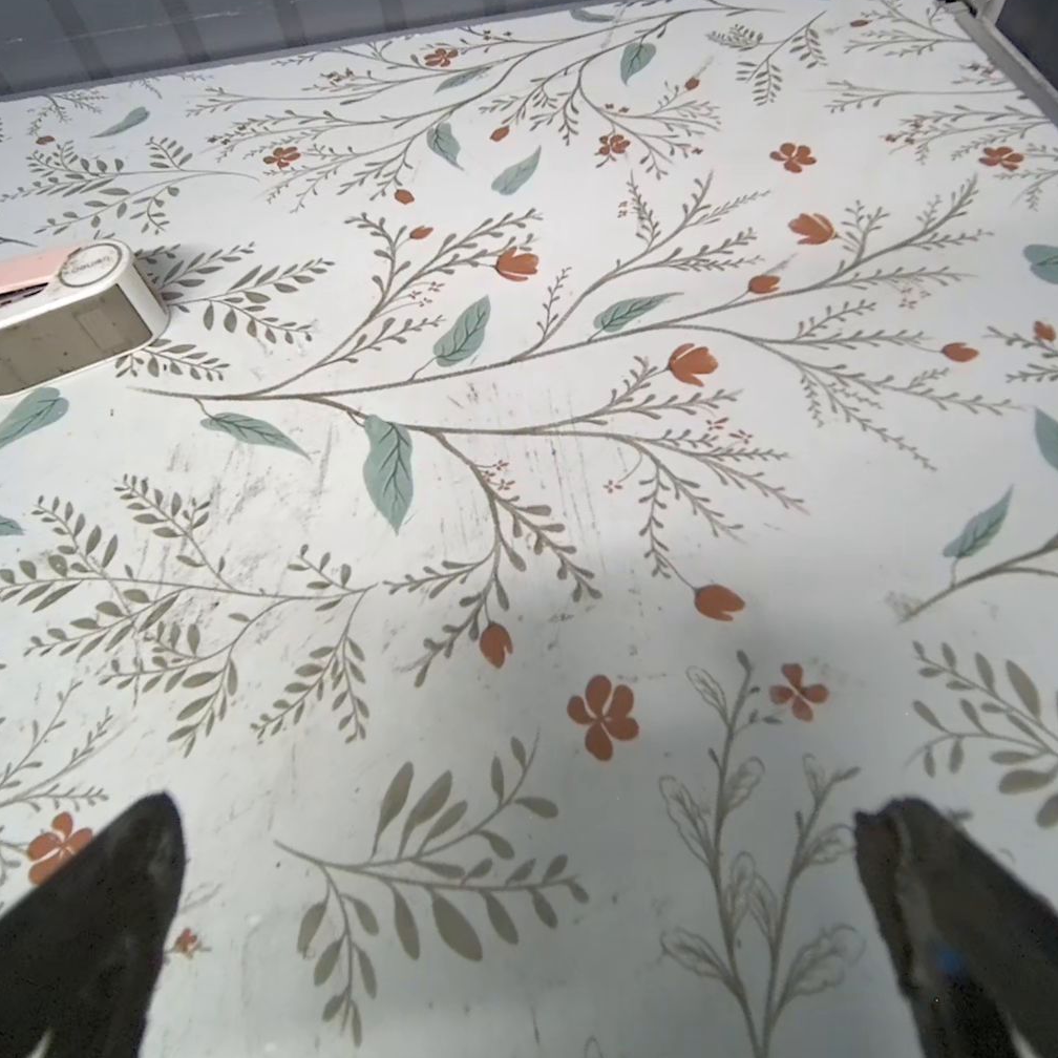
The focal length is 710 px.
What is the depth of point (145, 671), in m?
0.18
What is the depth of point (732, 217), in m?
0.26
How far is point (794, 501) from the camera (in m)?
0.19
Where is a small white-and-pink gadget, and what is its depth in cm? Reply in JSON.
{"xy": [50, 320], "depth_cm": 22.8}
